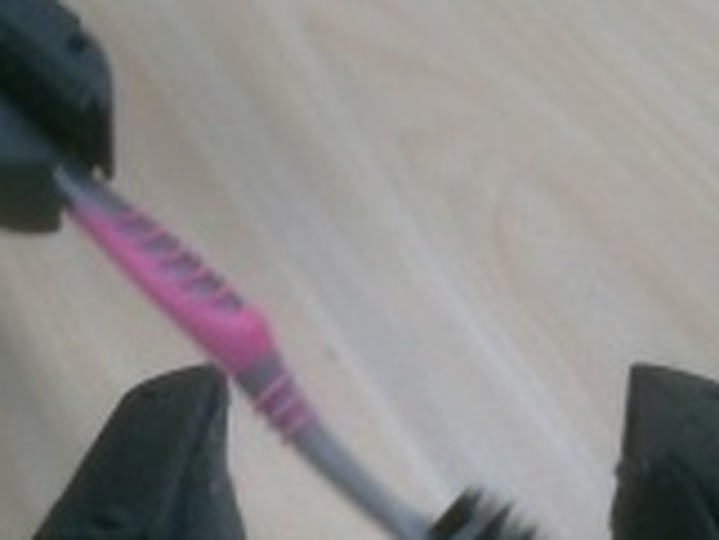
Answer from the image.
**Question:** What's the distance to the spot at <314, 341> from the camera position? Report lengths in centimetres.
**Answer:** Estimated at 24.1 centimetres.

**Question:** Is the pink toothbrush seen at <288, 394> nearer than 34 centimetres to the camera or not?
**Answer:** yes

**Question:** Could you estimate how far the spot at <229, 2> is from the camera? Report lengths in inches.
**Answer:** About 12.5 inches from the camera.

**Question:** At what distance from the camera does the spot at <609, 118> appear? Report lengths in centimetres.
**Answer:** I'd say 28.5 centimetres.

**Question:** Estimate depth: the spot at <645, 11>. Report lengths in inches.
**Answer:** The camera is 12.3 inches from the spot at <645, 11>.

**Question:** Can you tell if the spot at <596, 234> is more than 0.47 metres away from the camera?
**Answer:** no

